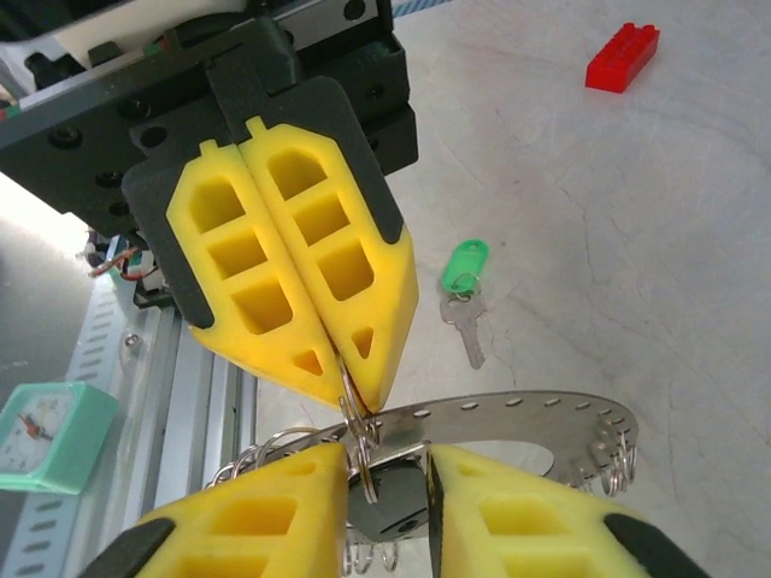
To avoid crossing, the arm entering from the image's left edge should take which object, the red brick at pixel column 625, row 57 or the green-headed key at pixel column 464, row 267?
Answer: the green-headed key
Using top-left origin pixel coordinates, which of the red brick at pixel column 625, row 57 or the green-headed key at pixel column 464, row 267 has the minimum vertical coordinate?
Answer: the red brick
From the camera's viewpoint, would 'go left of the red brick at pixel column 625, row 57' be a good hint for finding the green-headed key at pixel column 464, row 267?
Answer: yes
